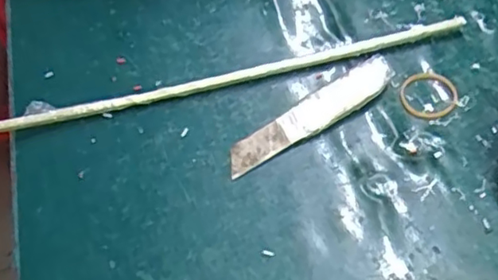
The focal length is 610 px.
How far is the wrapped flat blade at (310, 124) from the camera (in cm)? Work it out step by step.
Edge pixels: (231, 165), (389, 67)
Physical size ≈ 10.0 cm
Apparent size = √((389 − 231)² + (165 − 67)²) = 186 px
Depth = focal length × physical size / apparent size = 610 × 10.0 / 186 = 32.8 cm
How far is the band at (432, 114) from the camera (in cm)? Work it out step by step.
Edge pixels: (399, 95), (458, 95)
Physical size ≈ 3.2 cm
Apparent size = 458 − 399 = 59 px
Depth = focal length × physical size / apparent size = 610 × 3.2 / 59 = 33.1 cm
